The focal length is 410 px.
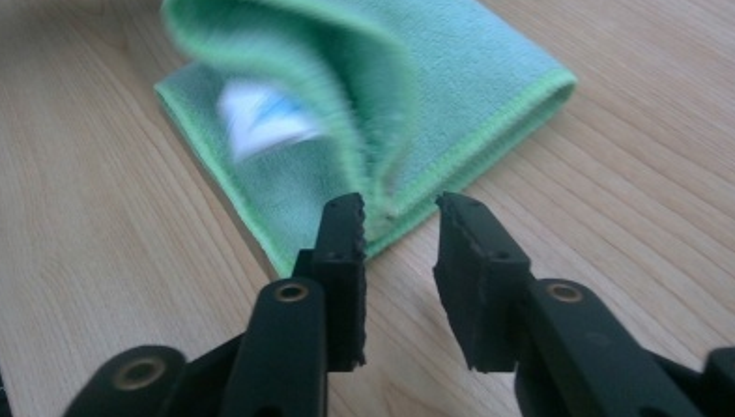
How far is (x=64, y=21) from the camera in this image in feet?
0.763

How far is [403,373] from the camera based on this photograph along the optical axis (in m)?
0.125

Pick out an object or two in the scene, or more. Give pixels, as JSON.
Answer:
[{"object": "white label", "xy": [259, 115]}, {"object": "cloth", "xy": [345, 100]}]

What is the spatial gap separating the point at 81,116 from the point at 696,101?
0.880 feet

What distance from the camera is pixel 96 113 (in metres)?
0.194

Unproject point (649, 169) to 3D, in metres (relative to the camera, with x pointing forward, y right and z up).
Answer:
(0.145, 0.102, 0.014)

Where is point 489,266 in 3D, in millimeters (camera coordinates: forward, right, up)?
(71, 21, -10)

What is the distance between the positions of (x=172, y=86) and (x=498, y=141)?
0.138 metres

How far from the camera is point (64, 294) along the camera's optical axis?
0.497 feet

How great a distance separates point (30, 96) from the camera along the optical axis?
0.205m

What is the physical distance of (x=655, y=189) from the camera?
0.141m

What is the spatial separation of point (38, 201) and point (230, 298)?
0.105 m

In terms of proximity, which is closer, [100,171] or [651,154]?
[651,154]

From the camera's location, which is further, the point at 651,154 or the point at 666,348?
the point at 651,154

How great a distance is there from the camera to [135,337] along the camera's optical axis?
14.0 centimetres

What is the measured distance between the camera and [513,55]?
0.151 meters

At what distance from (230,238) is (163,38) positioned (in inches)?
5.17
